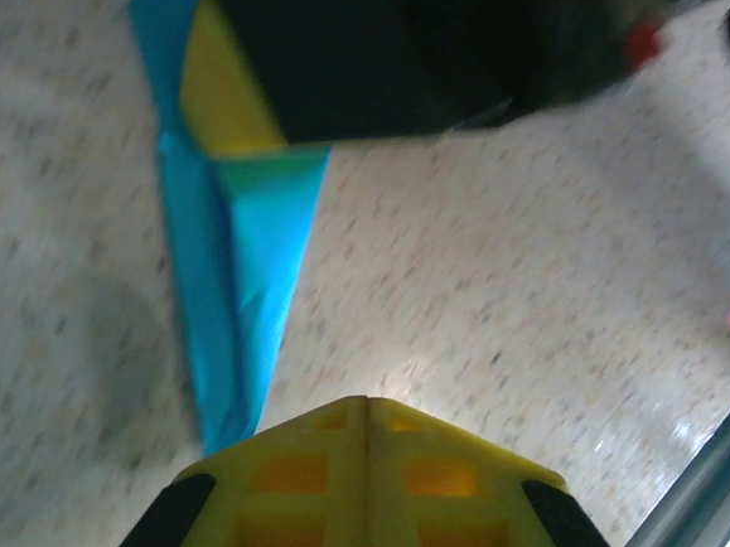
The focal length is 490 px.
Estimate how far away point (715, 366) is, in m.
0.227
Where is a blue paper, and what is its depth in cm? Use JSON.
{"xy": [238, 214], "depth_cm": 12.6}
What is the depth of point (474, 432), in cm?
16.4
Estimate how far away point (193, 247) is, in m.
0.126
